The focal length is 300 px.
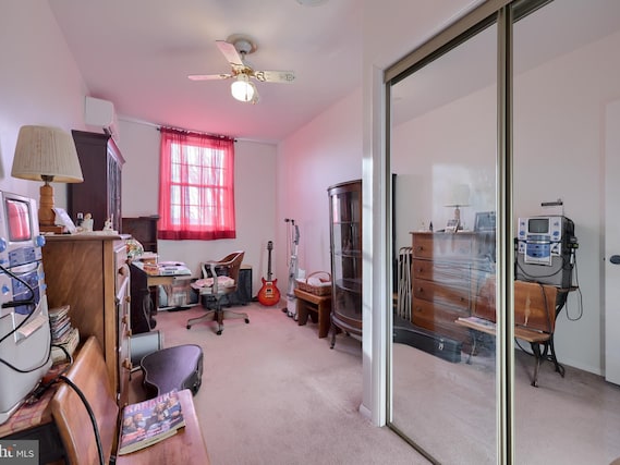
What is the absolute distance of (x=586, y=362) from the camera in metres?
1.69

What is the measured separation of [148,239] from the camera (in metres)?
4.22

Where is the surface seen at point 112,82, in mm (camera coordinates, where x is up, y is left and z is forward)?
(1558, 2040, 3117)

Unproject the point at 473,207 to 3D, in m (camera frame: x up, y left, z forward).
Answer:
(0.16, -1.01, 1.85)

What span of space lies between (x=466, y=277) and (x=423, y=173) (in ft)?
2.68

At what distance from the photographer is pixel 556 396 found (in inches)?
67.6

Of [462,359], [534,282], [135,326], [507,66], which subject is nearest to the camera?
[507,66]

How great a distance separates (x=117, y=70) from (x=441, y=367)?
3.88 m

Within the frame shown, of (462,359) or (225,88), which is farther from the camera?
(225,88)

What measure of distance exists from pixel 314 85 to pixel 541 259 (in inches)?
103

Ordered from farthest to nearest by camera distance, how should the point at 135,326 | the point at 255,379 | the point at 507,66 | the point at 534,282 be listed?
the point at 135,326, the point at 255,379, the point at 534,282, the point at 507,66

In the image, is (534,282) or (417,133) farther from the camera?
(417,133)

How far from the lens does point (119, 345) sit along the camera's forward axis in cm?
147

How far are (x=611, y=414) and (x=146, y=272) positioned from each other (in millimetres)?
3523

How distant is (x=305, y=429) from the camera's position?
6.00 ft

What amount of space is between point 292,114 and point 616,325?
3682mm

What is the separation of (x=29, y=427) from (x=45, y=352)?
9.3 inches

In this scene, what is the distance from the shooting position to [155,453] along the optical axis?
3.60ft

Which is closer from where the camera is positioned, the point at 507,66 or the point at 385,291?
the point at 507,66

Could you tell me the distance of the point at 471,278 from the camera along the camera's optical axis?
6.55ft

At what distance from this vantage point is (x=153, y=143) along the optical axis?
4.42 m

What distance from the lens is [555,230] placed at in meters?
1.78

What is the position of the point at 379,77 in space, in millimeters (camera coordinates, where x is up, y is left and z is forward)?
(978, -442, 1893)
